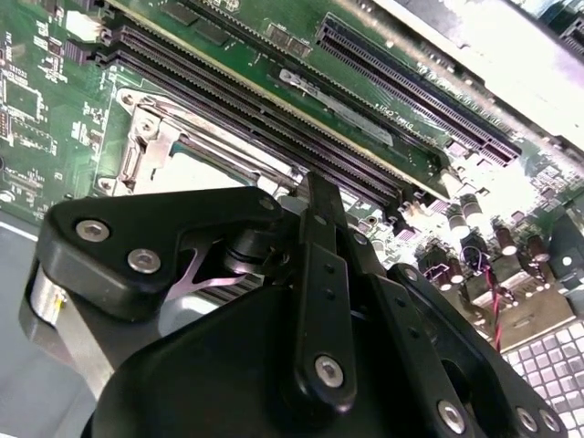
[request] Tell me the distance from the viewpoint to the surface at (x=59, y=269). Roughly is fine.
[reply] About 0.07 meters
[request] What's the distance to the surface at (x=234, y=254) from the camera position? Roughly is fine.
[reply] About 0.11 meters
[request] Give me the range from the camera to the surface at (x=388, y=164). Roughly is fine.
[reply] About 0.12 meters
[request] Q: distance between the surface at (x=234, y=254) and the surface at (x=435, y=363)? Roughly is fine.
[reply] About 0.06 meters
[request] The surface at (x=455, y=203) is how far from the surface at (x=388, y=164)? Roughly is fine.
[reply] About 0.07 meters
